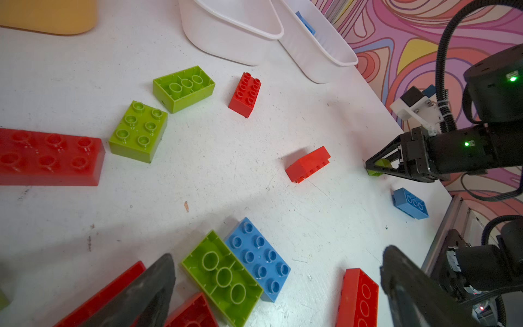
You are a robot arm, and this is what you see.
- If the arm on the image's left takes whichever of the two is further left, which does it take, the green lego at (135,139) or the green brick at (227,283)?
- the green lego
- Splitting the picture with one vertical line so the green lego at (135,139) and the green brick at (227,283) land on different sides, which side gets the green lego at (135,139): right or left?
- left
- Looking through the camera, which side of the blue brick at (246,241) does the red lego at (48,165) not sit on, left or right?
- right
